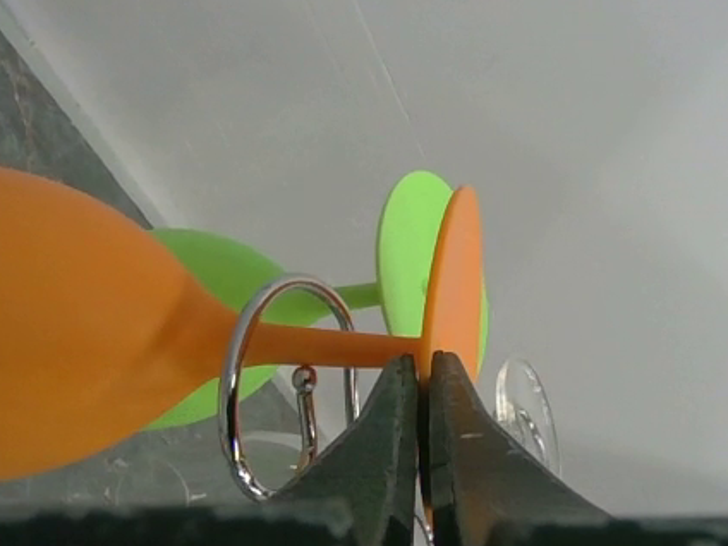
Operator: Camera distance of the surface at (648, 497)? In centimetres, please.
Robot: 85.4
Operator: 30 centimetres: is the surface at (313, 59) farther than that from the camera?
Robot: yes
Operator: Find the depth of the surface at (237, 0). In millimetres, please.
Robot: 530
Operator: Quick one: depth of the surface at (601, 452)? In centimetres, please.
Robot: 81.0
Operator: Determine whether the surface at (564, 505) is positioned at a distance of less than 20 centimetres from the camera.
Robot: yes
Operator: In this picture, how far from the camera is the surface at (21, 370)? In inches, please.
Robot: 5.9
